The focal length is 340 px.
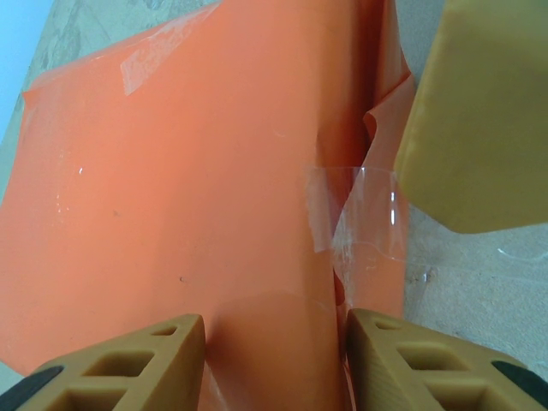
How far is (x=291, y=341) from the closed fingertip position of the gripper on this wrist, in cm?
1.7

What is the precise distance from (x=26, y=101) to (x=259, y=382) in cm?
21.2

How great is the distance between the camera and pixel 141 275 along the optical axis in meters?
0.11

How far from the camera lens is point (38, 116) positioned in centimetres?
18.3

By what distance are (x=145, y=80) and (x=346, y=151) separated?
0.289 feet

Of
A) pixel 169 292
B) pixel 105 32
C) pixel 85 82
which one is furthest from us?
pixel 105 32

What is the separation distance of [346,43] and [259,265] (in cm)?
6.2

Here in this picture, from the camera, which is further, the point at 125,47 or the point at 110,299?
the point at 125,47

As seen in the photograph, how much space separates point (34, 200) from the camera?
0.17 m

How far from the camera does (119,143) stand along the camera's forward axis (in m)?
0.13

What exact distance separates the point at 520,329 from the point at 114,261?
0.472 feet

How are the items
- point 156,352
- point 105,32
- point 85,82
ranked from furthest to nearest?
point 105,32, point 85,82, point 156,352

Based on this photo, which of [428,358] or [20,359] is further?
[20,359]

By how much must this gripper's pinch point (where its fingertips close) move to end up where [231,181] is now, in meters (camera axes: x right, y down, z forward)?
(-0.012, -0.041, 0.001)

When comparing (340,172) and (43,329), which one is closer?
(340,172)

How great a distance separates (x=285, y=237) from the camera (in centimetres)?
8.2

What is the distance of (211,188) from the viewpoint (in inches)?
3.91

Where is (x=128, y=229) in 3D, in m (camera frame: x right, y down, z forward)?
(-0.051, 0.010, 0.120)

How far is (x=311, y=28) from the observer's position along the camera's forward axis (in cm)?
8.7

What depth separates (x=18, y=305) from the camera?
5.97 inches

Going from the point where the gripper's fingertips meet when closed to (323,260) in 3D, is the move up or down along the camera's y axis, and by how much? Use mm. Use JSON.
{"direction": "up", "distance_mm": 21}

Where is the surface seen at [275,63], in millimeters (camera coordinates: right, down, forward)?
(1, -38, 92)

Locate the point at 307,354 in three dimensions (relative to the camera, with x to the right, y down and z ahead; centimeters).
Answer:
(0.8, 3.4, 7.5)

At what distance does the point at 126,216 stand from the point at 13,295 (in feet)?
0.28

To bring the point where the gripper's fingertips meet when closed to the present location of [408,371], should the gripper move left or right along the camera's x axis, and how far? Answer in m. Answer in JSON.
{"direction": "right", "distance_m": 0.025}

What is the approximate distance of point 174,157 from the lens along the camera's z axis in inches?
4.42

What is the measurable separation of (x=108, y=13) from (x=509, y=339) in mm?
390
